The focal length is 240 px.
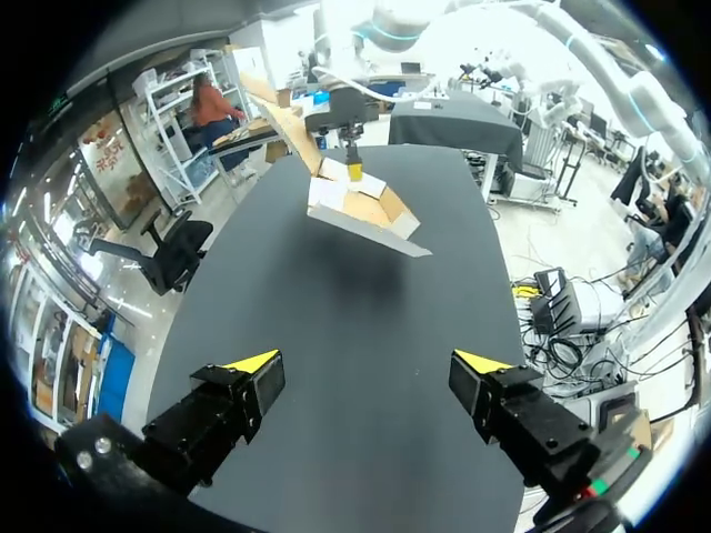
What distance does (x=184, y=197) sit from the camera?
7.261ft

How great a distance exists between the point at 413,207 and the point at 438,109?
39.07 inches

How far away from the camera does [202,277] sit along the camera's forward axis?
47.5 cm

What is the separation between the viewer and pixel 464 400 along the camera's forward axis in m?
0.089

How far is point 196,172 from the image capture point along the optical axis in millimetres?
2098

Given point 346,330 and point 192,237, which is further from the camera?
point 192,237

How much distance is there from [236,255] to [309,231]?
0.192 meters

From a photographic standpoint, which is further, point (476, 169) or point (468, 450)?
point (476, 169)

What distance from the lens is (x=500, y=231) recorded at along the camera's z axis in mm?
1428

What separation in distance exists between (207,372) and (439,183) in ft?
2.043

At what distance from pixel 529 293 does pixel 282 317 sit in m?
1.250

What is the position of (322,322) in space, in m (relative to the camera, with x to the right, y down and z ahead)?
(-0.070, 0.077, 0.369)

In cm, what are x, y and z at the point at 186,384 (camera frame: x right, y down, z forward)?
(-34.8, 21.3, 31.4)

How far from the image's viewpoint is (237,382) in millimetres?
69

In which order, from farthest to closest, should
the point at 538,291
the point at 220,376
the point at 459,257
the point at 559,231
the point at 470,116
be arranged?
1. the point at 559,231
2. the point at 538,291
3. the point at 470,116
4. the point at 459,257
5. the point at 220,376

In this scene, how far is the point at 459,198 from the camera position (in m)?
0.521

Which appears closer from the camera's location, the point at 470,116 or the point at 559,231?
the point at 470,116

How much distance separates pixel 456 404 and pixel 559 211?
2094mm

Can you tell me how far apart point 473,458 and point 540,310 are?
1.041 m

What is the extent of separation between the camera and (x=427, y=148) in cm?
70.7

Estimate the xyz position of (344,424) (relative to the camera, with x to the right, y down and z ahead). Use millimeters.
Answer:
(-29, 204, 271)

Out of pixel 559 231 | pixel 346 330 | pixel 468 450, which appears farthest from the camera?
pixel 559 231

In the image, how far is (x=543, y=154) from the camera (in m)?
1.306
